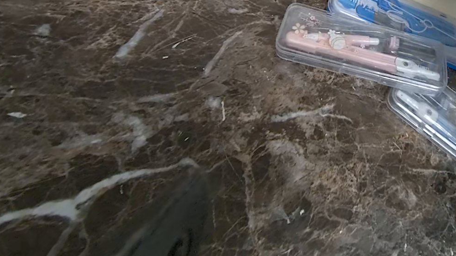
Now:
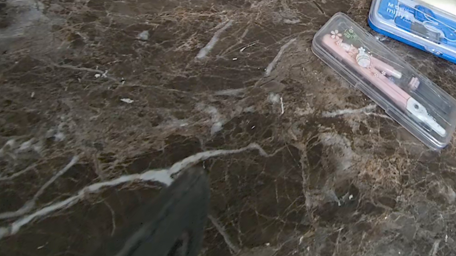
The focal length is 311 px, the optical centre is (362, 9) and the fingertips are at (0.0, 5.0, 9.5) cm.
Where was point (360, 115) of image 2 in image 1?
[315, 117]
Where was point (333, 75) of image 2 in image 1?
[287, 72]
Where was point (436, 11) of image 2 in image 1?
[401, 0]
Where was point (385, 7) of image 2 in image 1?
out of view
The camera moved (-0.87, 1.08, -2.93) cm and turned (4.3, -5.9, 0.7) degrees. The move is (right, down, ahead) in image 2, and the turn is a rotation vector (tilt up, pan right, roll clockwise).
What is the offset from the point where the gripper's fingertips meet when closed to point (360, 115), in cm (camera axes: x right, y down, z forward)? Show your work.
Match in image 1: (315, 117)
Lens distortion: small
With the camera's turn undone = (315, 117) rotated by (-4.3, 5.9, -0.7) degrees = (348, 143)
Parallax in y = 143 - 115 = 28 px
Pixels from centre = 143 - 9 = 134 px
Depth = (focal length * move down - pixels from centre * move ahead) / parallax = (311 * 1.08 - 134 * (-2.93)) / 28 = (335.88 - (-392.62)) / 28 = 728.5 / 28 = 26.0 cm
Right of the camera ~ -0.2 cm
Down from the camera ~ 8.3 cm
Offset = (right, down, depth) - fingertips = (-0.2, 8.3, 26.0) - (0.0, 5.0, 9.5) = (-0.2, 3.3, 16.5) cm
Between the fingers? no
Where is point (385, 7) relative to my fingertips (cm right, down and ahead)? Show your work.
Match in image 1: out of view, so can't triangulate
Depth by eye ~ 31.6 cm
Right of the camera = (x - centre x) * depth / focal length = (385 - 362) * 31.6 / 311 = 2.3 cm
Down from the camera = (y - centre y) * depth / focal length = (7 - 9) * 31.6 / 311 = -0.2 cm
Offset = (right, down, depth) - fingertips = (2.3, -0.2, 31.6) - (0.0, 5.0, 9.5) = (2.3, -5.2, 22.1) cm
Between the fingers? no
